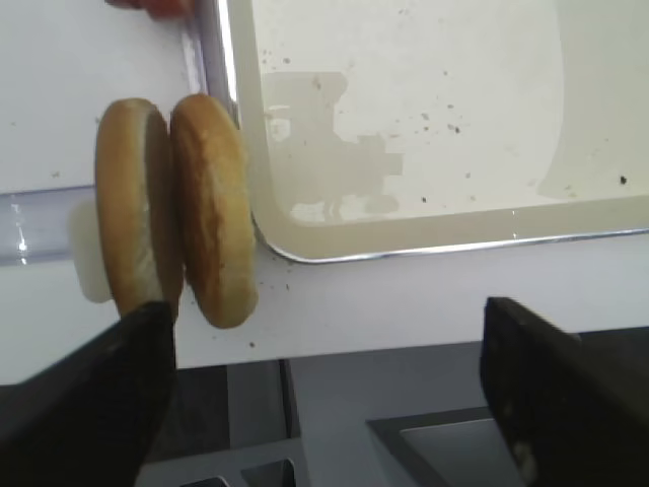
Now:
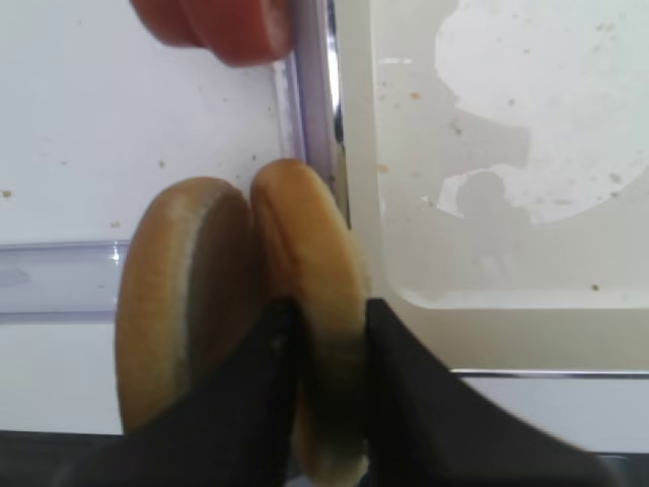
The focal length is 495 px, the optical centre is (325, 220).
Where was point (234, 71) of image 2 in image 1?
[154, 45]
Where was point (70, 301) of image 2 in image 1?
[11, 245]
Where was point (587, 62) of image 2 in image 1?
[396, 37]
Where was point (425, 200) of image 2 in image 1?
[300, 140]
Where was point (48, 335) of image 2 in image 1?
out of view
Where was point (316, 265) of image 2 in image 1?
[213, 133]
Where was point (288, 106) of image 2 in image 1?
[195, 70]
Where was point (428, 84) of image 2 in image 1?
[294, 53]
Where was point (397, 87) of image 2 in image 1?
[273, 55]
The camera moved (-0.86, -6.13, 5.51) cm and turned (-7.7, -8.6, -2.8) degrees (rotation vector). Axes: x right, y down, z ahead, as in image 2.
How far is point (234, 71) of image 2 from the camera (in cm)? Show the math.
In image 1: (154, 45)
Lens distortion: small
Corrected for the turn = (154, 45) rotated by (7.7, 8.6, 2.8) degrees = (237, -32)
Shift in y = -32 - 71 = -103 px
Pixels from centre = -32 - 220 = -252 px
Depth = (focal length * move down - pixels from centre * move ahead) / shift = (495 * (-6.13) - (-252) * 5.51) / (-103) = (-3034.35 - (-1388.52)) / (-103) = -1645.83 / (-103) = 16.0 cm
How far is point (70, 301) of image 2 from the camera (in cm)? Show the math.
In image 1: (11, 245)
Lens distortion: small
Corrected for the turn = (11, 245) rotated by (7.7, 8.6, 2.8) degrees = (107, 166)
Shift in y = 166 - 301 = -135 px
Pixels from centre = 166 - 220 = -54 px
Depth = (focal length * move down - pixels from centre * move ahead) / shift = (495 * (-6.13) - (-54) * 5.51) / (-135) = (-3034.35 - (-297.54)) / (-135) = -2736.81 / (-135) = 20.3 cm
